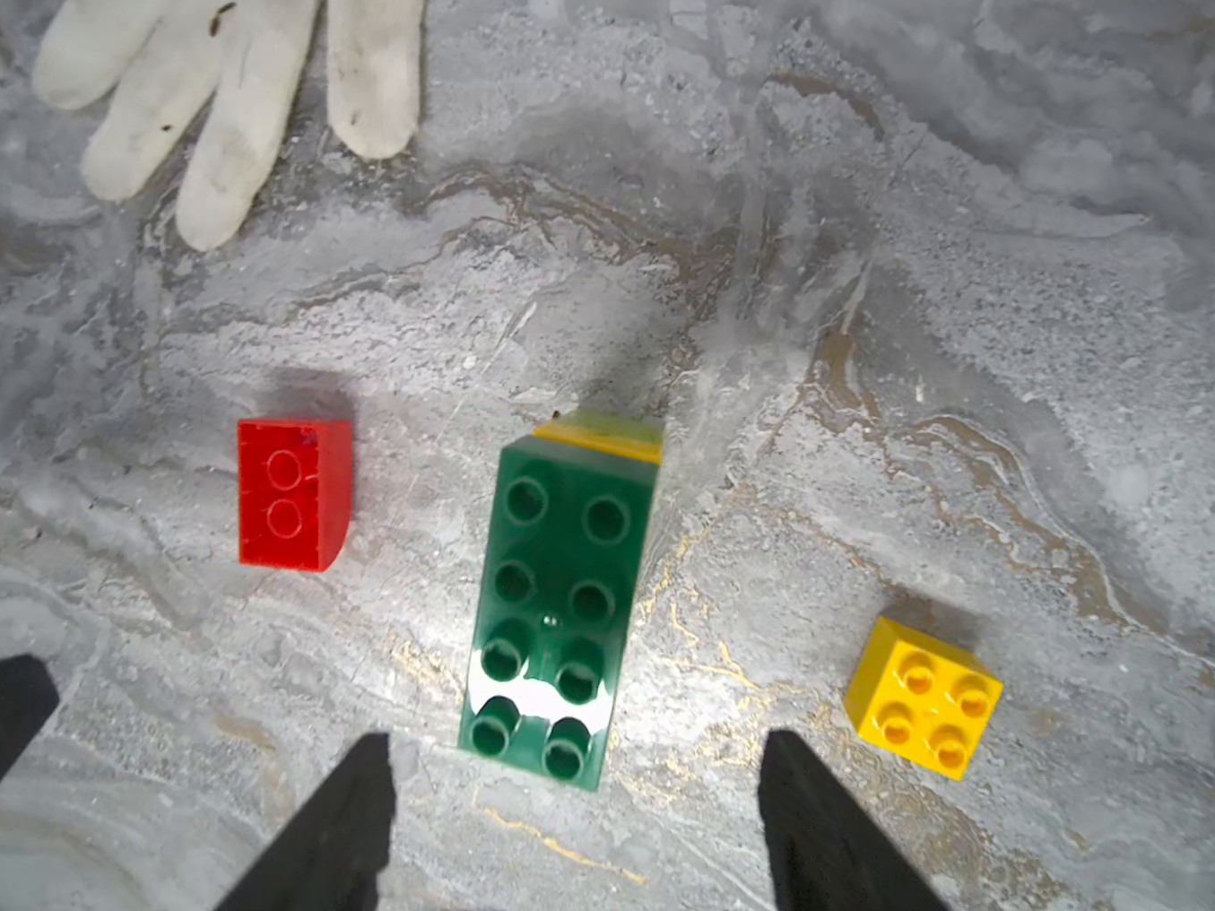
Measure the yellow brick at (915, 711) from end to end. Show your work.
Actual size ≈ 3.5 cm
Edge pixels: (896, 755), (945, 643)
Apparent size = √((945 − 896)² + (755 − 643)²) = 122 px
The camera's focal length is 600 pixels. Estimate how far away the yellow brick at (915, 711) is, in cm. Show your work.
Distance from the camera = focal length × actual size ÷ apparent size = 600 × 3.5 ÷ 122 = 17.2 cm
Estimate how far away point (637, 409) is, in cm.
21.0
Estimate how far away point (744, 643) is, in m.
0.210
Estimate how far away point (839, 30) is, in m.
0.193
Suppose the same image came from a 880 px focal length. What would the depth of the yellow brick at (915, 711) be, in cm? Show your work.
Distance from the camera = focal length × actual size ÷ apparent size = 880 × 3.5 ÷ 122 = 25.2 cm
